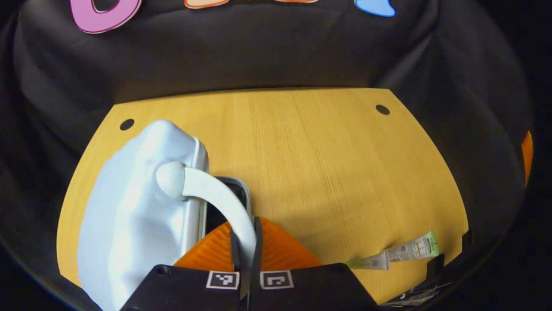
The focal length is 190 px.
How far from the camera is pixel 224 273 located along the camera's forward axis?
71mm

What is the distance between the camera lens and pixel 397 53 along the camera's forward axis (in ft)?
1.619

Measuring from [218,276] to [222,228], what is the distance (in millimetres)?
57

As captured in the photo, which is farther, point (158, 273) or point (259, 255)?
point (259, 255)

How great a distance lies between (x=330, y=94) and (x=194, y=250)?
24.53 inches

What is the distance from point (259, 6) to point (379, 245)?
669mm

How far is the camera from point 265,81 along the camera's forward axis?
56.0 cm

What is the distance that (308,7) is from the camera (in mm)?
353

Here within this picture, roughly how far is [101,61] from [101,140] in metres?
0.296

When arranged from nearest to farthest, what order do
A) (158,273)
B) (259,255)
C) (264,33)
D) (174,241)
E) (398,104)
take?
(158,273) → (259,255) → (174,241) → (264,33) → (398,104)

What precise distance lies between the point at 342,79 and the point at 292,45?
9.11 inches

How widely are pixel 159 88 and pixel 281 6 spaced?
47.4 centimetres

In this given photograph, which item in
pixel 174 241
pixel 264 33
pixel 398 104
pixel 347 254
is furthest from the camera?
pixel 398 104

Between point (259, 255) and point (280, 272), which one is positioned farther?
point (259, 255)

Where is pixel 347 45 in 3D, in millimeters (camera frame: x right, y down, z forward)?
(231, -365, 462)

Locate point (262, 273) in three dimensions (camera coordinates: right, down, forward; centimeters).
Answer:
(-0.4, 6.3, 7.4)

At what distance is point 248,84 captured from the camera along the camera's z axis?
56.1 cm

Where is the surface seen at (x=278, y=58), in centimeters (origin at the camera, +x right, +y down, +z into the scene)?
(1.5, -31.7, 49.3)

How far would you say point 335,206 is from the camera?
359 mm

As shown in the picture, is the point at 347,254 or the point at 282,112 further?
the point at 282,112

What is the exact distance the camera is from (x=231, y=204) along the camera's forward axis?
124mm

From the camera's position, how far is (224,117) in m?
0.496

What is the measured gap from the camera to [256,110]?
52.1 cm
